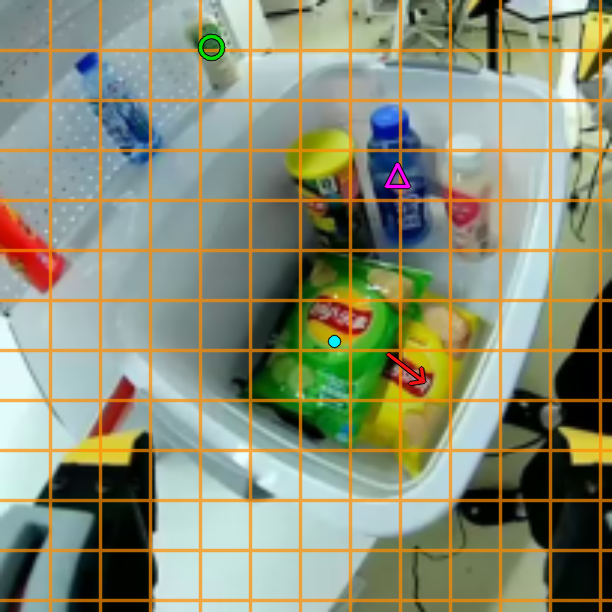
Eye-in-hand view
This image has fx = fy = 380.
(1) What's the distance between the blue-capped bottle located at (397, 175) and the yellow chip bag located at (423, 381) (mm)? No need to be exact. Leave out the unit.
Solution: 220
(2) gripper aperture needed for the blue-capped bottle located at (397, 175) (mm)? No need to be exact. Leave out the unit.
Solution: 63
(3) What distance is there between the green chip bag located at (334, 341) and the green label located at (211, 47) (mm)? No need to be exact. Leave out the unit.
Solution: 551
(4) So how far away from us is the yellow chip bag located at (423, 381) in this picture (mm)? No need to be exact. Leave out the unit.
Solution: 355
